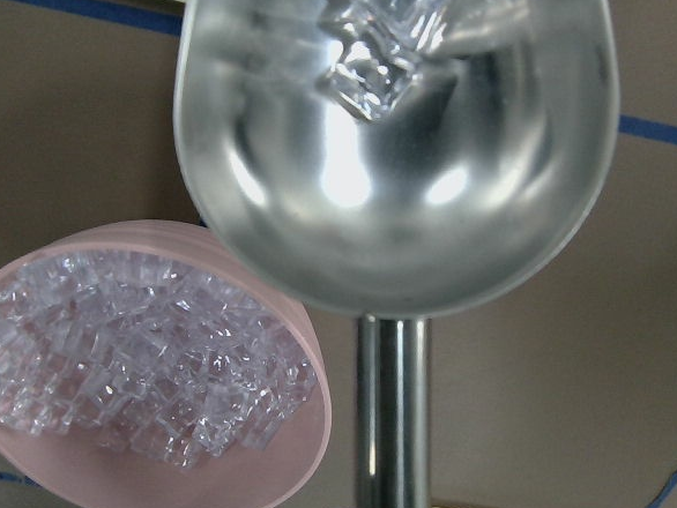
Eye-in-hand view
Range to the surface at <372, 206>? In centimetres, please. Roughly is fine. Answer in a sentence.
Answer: The z-distance from the camera to the surface at <372, 206> is 13cm.
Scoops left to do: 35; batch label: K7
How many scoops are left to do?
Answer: 35 scoops
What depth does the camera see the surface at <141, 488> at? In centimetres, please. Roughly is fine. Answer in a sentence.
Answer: The surface at <141, 488> sits 35cm from the camera.
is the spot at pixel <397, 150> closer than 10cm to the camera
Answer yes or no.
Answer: no
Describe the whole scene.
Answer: A shiny silver scoop with a straight handle fills much of the view, with a few clear, cube-like pieces in its bowl. At the lower left is a pink container holding many more of the clear pieces. Behind them is a brownish-grey surface with some blue lines on it.
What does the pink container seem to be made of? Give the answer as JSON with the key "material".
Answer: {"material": "plastic"}
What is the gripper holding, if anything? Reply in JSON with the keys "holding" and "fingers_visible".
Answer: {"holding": "a scoop or ladle, its handle running off the bottom edge of the photo", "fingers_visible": false}
